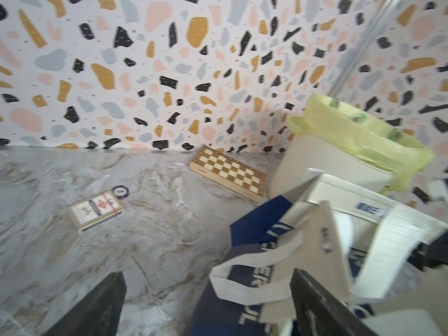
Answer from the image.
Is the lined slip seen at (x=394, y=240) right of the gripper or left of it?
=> right
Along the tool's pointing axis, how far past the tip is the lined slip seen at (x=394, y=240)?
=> 12.1 cm
